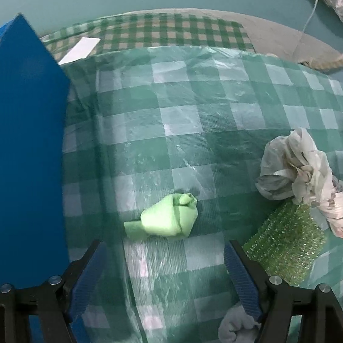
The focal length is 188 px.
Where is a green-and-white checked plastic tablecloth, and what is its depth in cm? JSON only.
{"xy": [196, 114], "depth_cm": 16.5}
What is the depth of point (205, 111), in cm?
16.6
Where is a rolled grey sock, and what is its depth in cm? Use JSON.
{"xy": [238, 330], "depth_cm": 11.9}
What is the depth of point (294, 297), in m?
0.06
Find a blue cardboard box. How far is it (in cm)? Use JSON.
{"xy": [15, 157], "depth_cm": 9.1}
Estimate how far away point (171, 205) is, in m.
0.13
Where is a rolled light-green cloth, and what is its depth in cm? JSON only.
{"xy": [169, 219], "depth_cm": 13.1}
